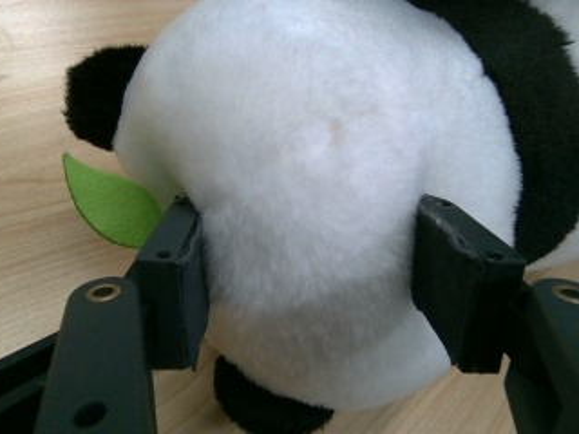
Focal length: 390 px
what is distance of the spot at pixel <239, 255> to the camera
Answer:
Approximately 8.5 cm
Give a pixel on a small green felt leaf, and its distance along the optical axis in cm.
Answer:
<111, 199>, 12.0 cm
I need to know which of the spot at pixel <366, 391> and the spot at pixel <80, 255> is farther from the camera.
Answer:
The spot at pixel <80, 255>
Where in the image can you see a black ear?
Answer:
<96, 93>
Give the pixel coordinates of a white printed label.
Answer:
I can't spot any white printed label.
